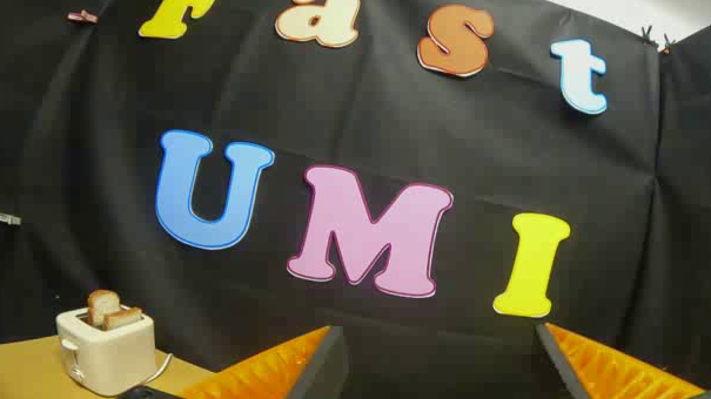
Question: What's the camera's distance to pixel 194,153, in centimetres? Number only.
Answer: 91.0

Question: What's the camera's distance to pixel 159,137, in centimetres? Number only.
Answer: 92.6

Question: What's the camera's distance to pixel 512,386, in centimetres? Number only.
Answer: 78.4

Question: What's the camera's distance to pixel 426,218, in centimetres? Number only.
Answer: 84.6

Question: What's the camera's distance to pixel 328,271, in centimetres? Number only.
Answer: 84.9

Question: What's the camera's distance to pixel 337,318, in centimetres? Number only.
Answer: 83.7

